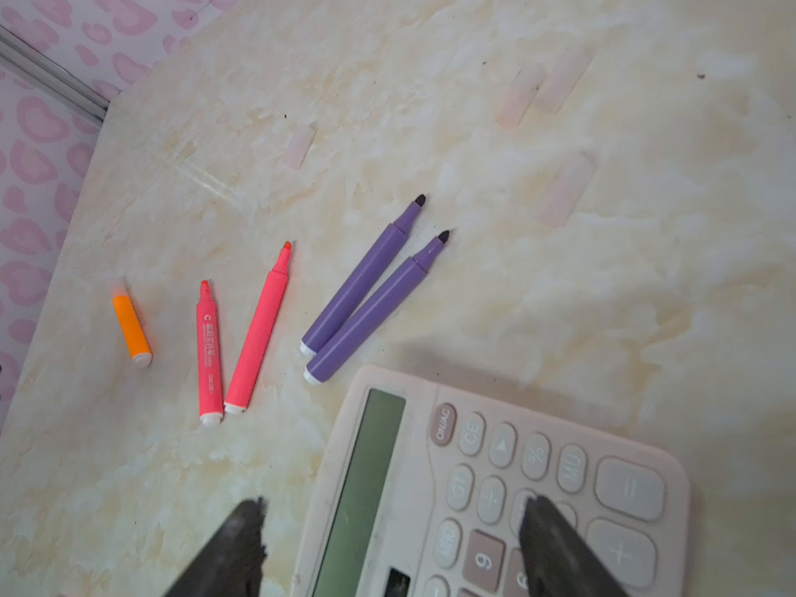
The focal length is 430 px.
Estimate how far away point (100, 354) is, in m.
0.449
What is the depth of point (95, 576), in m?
0.334
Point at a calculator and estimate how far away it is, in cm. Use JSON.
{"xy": [443, 492], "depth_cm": 19.2}
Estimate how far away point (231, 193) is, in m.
0.419
